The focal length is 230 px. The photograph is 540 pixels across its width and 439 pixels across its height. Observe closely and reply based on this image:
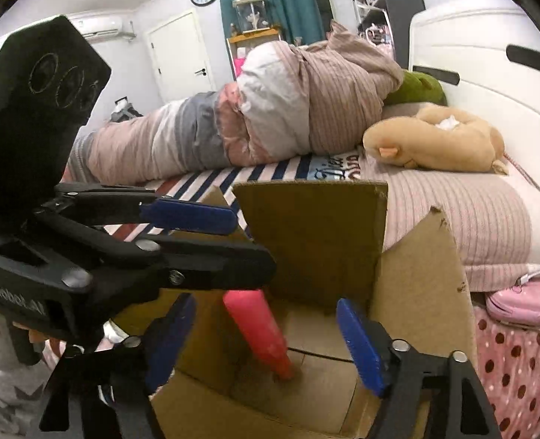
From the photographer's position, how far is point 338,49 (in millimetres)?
499

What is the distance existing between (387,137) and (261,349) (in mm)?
395

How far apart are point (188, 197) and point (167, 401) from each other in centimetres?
54.6

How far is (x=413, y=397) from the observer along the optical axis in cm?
4.1

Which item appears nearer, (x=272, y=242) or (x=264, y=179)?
(x=272, y=242)

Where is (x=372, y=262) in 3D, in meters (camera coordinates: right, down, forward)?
(0.097, 0.039, 0.197)

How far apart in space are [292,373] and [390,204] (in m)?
0.262

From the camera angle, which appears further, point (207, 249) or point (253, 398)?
point (253, 398)

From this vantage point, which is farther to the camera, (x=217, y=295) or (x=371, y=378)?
(x=217, y=295)

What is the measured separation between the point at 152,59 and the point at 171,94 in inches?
28.54

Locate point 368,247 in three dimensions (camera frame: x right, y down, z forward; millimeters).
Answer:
(88, 24, 189)

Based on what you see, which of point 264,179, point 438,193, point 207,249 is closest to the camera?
point 207,249

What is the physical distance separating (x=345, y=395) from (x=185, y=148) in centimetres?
69.1

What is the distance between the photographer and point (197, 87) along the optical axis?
282.4 centimetres

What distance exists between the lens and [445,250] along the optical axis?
0.111m

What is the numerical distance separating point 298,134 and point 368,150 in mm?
223

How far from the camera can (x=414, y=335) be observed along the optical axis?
3.92 inches

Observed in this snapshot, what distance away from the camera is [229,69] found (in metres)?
2.598

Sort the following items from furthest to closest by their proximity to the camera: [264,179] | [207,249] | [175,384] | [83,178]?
1. [83,178]
2. [264,179]
3. [175,384]
4. [207,249]

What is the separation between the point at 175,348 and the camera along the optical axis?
0.246ft

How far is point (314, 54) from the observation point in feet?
1.617

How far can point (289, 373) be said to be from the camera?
0.663 ft

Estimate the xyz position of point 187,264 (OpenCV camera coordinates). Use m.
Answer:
(-0.027, 0.015, 0.072)
